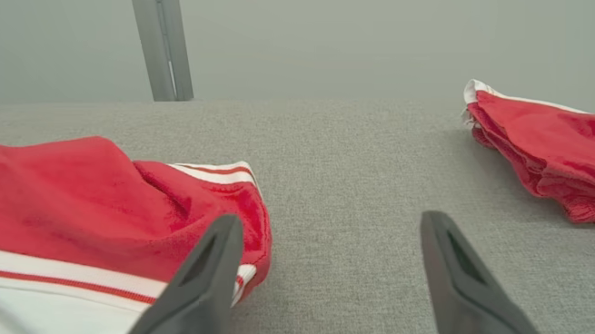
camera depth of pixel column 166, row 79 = 82cm
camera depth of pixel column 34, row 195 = 21cm
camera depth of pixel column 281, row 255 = 27cm
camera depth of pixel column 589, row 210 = 29cm
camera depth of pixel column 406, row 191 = 33cm
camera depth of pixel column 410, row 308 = 24cm
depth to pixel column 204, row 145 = 39cm
